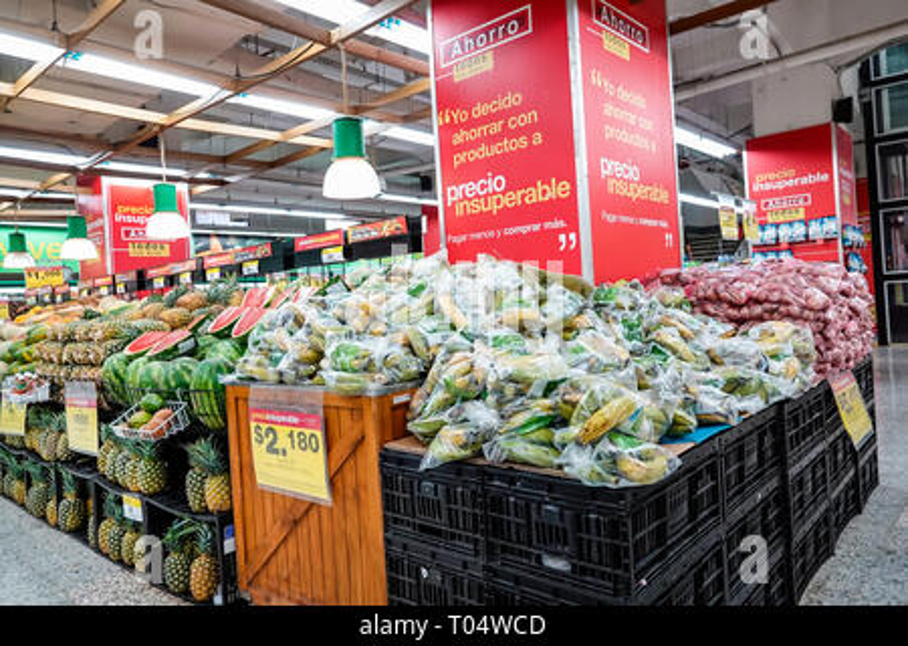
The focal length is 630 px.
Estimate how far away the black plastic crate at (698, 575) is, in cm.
145.2
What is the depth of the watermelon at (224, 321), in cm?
255.7
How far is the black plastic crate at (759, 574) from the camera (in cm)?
187.2
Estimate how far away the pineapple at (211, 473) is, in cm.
211.3
